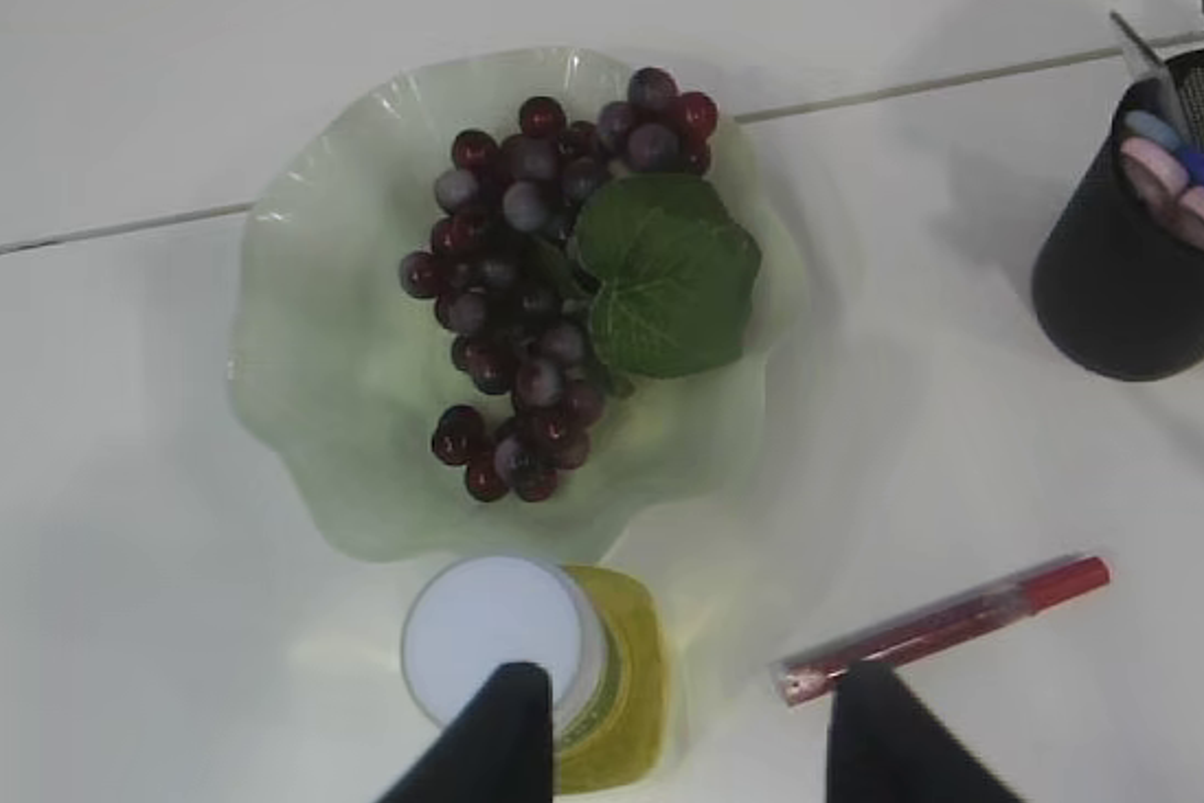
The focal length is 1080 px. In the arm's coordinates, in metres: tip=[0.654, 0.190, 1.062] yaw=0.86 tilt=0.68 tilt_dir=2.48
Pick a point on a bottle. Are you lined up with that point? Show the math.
Bottle: pixel (586, 624)
Where the gripper would land if lowered vertically: (707, 779)
Error right in the picture ≈ -0.023 m
Error up in the picture ≈ 0.027 m
Picture right, in the arm's axes = (cos(yaw), sin(yaw)) = (cos(0.86), sin(0.86)) = (0.652, 0.758)
Picture up, in the arm's axes = (-sin(yaw), cos(yaw)) = (-0.758, 0.652)
Move = error right × picture right + error up × picture up = -0.023 × (0.652, 0.758) + 0.027 × (-0.758, 0.652) = (-0.035, 0.000) m
Target = tip + move = (0.654, 0.190) + (-0.035, 0.000) = (0.619, 0.190) m
Length of the move = √((-0.035)² + 0.000²) = 0.035 m
Lined up (within 0.02 m)? 0.035 ≥ 0.02, so no
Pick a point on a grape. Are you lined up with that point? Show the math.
Grape: pixel (650, 86)
Where the gripper would land if lowered vertically: (707, 779)
Error right in the picture ≈ -0.021 m
Error up in the picture ≈ 0.243 m
Picture right, in the arm's axes = (cos(yaw), sin(yaw)) = (cos(0.86), sin(0.86)) = (0.652, 0.758)
Picture up, in the arm's axes = (-sin(yaw), cos(yaw)) = (-0.758, 0.652)
Move = error right × picture right + error up × picture up = -0.021 × (0.652, 0.758) + 0.243 × (-0.758, 0.652) = (-0.198, 0.143) m
Target = tip + move = (0.654, 0.190) + (-0.198, 0.143) = (0.456, 0.333) m
Length of the move = √((-0.198)² + 0.143²) = 0.244 m
Lined up (within 0.02 m)? 0.244 ≥ 0.02, so no
